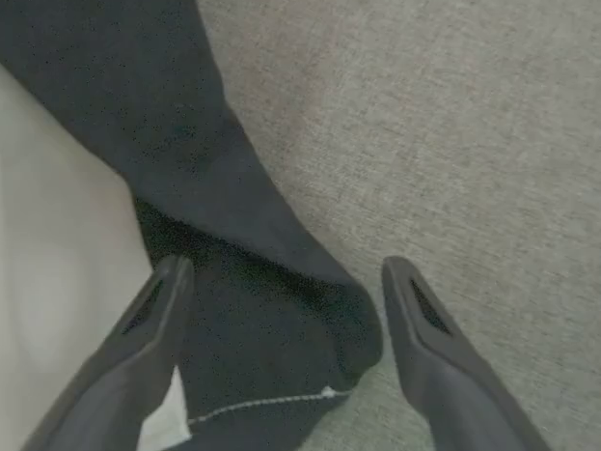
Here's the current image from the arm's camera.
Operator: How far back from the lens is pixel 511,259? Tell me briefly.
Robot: I'd say 15.3cm.
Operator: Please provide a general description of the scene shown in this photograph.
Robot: A dark, folded piece of fabric with a line of pale stitching lies across the view, with a greyish-beige textured surface to its right and a smooth, pale area to its left. Two dark gripper fingers extend into the lower part of the image, one on either side of the fabric.
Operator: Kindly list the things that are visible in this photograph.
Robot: The photograph shows a dark folded fabric with light stitching, two dark gripper fingers, a greyish-beige textured surface, and a pale smooth area.
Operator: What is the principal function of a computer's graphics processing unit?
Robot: A graphics processing unit performs many calculations in parallel, principally to render images and video.
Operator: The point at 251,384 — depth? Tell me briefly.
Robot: The depth is 14.4cm.
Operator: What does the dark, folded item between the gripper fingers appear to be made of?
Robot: It appears to be made of cloth.
